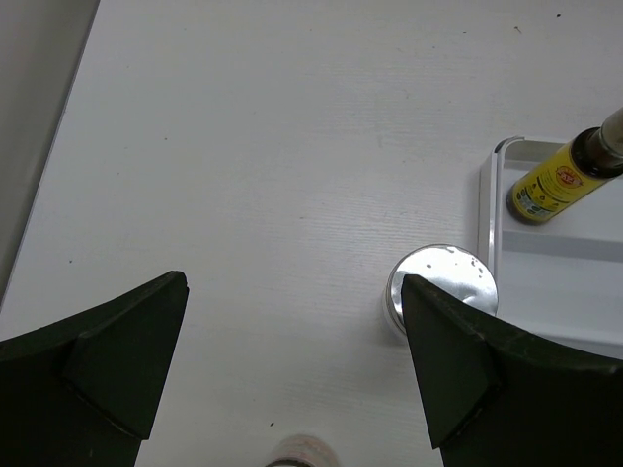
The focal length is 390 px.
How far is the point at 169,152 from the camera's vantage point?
1.395 feet

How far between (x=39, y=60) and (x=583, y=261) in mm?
633

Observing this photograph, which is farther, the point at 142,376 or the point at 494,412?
the point at 142,376

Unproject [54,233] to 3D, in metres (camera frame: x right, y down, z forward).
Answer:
(-0.280, 0.000, 0.415)

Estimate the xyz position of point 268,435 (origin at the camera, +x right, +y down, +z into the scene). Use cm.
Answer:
(-3.8, 17.9, 33.7)

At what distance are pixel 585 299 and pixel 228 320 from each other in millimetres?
318

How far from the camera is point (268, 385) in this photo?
0.348 meters

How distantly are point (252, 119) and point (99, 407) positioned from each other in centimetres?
37.3

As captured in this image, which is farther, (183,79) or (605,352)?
(183,79)

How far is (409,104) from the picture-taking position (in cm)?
40.8

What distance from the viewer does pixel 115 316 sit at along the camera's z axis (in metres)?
0.098

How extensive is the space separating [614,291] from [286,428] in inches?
12.08

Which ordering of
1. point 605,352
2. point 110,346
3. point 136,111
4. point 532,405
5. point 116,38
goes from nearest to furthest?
point 532,405 < point 110,346 < point 605,352 < point 136,111 < point 116,38

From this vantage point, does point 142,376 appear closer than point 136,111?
Yes

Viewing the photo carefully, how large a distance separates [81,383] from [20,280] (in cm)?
41.6

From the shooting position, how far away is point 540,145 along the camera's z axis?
0.335 m

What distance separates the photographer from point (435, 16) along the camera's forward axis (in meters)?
0.433

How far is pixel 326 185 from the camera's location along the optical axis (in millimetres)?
394

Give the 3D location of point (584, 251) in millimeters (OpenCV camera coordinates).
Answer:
(238, 15, 338)

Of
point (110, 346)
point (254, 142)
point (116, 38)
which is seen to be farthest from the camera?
point (116, 38)

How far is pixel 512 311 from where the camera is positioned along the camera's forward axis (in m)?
0.335

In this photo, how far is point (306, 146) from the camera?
408mm

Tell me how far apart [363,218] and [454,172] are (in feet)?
0.330
